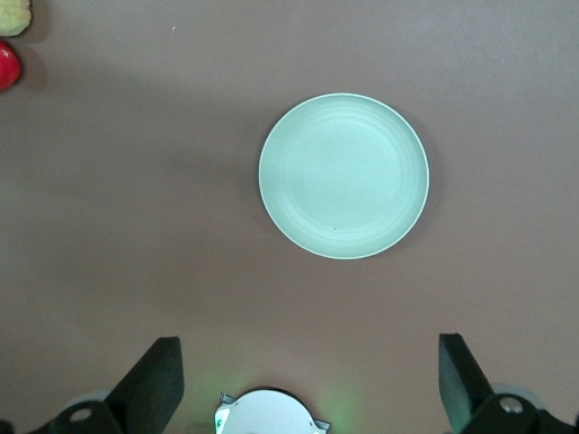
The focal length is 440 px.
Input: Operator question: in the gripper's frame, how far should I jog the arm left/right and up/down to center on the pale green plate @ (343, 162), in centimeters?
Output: The gripper should go 1.9 cm right and 3.9 cm up.
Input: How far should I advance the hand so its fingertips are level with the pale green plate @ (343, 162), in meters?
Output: 0.432 m more.
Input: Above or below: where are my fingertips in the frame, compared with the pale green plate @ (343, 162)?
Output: The fingertips appear below the pale green plate @ (343, 162) in the frame.
